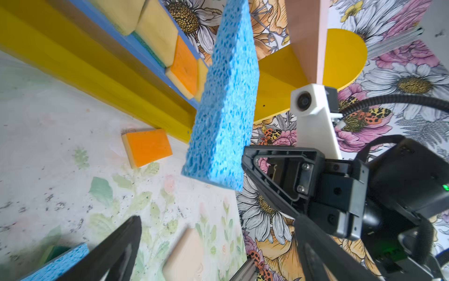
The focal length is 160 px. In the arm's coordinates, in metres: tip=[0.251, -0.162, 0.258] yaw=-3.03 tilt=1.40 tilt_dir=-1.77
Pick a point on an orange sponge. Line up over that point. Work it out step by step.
Orange sponge: pixel (147, 145)
Spot straight below the gripper: (28, 261)
Offset right in the picture ≈ 0.074 m
Offset up in the picture ≈ 0.203 m
Picture right, in the arm's axes = (cos(yaw), sin(yaw)) = (cos(-3.03), sin(-3.03)) = (-0.994, -0.111)
Picture up, in the arm's axes = (-sin(yaw), cos(yaw)) = (0.111, -0.994)
Move = offset right * picture right + offset up * picture up = 0.074 * (-0.994, -0.111) + 0.203 * (0.111, -0.994) = (-0.051, -0.210) m
Target = tip + move = (0.251, -0.162) + (-0.051, -0.210) = (0.200, -0.372) m
Length of the move = sqrt((-0.051)^2 + (-0.210)^2) = 0.216 m
Lined up before the move (within 0.02 m)? 0.216 >= 0.02, so no
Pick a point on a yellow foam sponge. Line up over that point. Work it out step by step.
Yellow foam sponge: pixel (156, 30)
Spot straight below the gripper: (28, 261)
Offset right in the picture ≈ -0.068 m (measured parallel to the ground, though from here the point appears right of the landing spot)
Offset up in the picture ≈ 0.269 m
Picture right, in the arm's axes = (cos(yaw), sin(yaw)) = (cos(-3.03), sin(-3.03)) = (-0.994, -0.111)
Picture up, in the arm's axes = (-sin(yaw), cos(yaw)) = (0.111, -0.994)
Move = offset right * picture right + offset up * picture up = -0.068 * (-0.994, -0.111) + 0.269 * (0.111, -0.994) = (0.097, -0.260) m
Target = tip + move = (0.251, -0.162) + (0.097, -0.260) = (0.348, -0.422) m
Length of the move = sqrt(0.097^2 + (-0.260)^2) = 0.278 m
Lined up before the move (within 0.02 m)? 0.278 >= 0.02, so no
